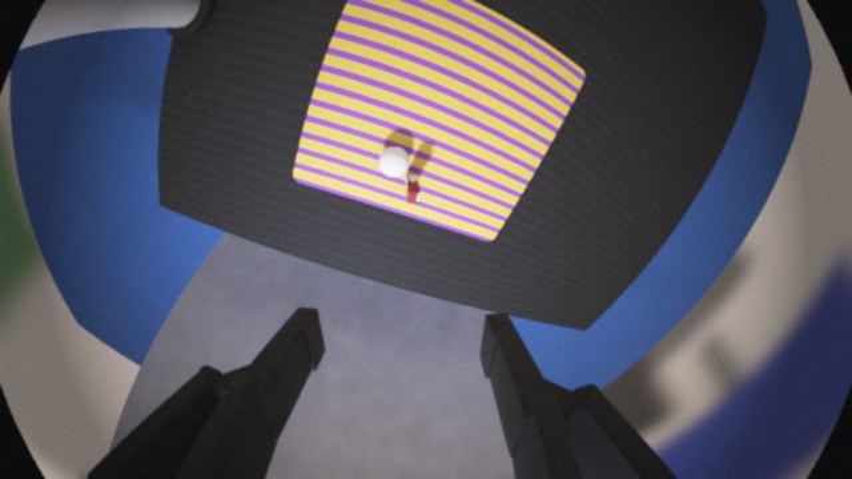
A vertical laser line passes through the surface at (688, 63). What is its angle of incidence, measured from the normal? ~0°.
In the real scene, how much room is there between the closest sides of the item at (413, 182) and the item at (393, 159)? ~1 cm.
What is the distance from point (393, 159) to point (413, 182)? ~4 cm.
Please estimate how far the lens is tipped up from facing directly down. ~35°.
